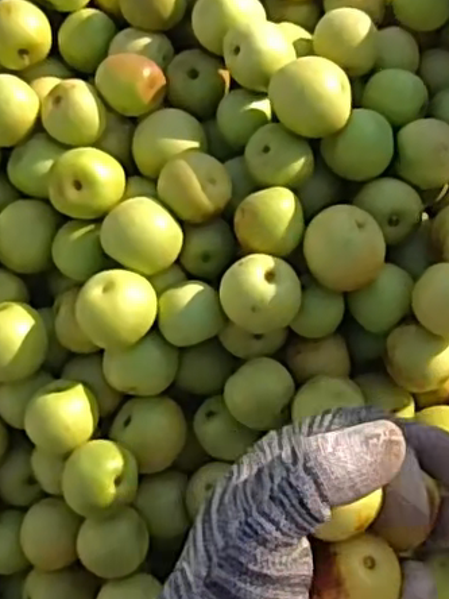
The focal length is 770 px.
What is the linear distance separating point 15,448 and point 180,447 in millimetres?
80

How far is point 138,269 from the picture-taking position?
0.35 m

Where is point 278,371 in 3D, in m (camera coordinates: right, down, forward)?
(0.026, 0.033, 0.362)

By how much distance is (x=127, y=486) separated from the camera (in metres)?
0.35

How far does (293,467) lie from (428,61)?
25.5cm

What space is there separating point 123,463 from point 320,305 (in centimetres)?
11.1

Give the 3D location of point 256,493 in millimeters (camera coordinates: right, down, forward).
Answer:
(11, 60, 246)

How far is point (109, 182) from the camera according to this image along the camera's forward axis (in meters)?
0.36

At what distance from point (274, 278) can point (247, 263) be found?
1.4 cm

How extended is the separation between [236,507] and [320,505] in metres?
0.03

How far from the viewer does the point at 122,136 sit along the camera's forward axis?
39.2 cm

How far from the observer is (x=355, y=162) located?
1.178ft

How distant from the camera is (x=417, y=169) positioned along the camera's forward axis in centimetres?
35.8

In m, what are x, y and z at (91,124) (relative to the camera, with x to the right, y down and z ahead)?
(-0.062, -0.084, 0.370)

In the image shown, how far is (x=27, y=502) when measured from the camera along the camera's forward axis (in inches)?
15.40

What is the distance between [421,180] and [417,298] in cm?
6.1

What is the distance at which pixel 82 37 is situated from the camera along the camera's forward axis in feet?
1.33

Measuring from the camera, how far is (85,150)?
0.36 m
